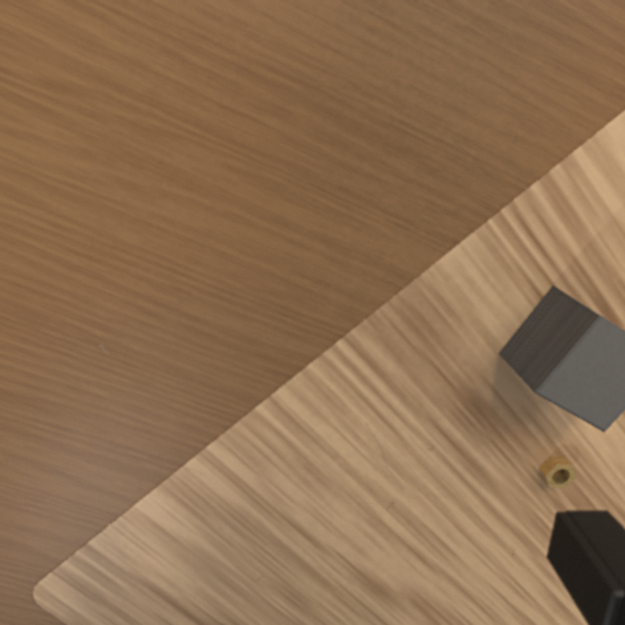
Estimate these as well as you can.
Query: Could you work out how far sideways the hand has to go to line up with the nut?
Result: 136 millimeters right
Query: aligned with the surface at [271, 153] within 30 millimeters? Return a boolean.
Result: false
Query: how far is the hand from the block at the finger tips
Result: 154 millimeters
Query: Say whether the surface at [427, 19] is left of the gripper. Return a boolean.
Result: false
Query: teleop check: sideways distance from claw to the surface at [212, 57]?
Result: 20 millimeters left
